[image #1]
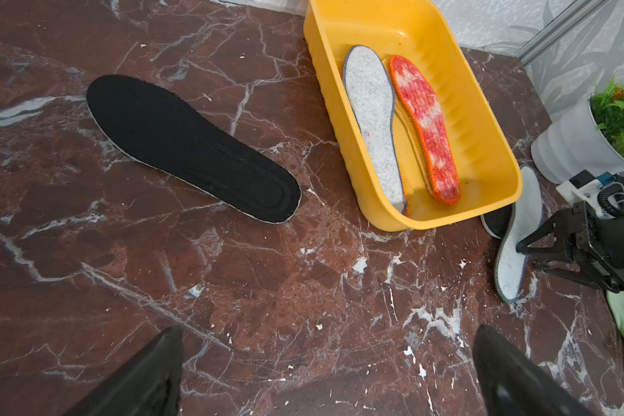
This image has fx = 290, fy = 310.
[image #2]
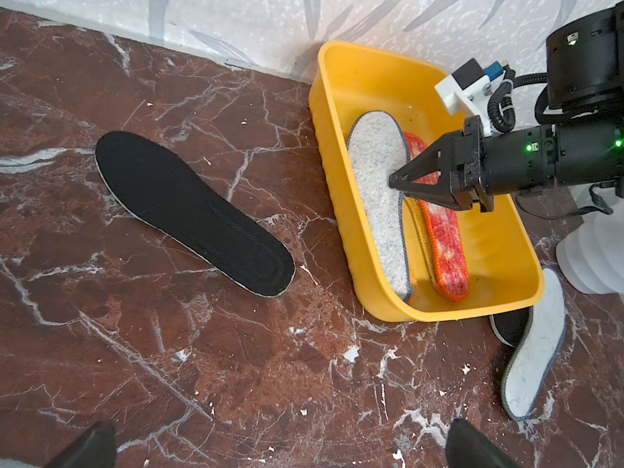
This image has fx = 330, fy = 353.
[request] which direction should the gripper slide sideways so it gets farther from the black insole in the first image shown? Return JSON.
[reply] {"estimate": "right"}
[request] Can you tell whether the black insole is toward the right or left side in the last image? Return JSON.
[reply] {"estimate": "left"}
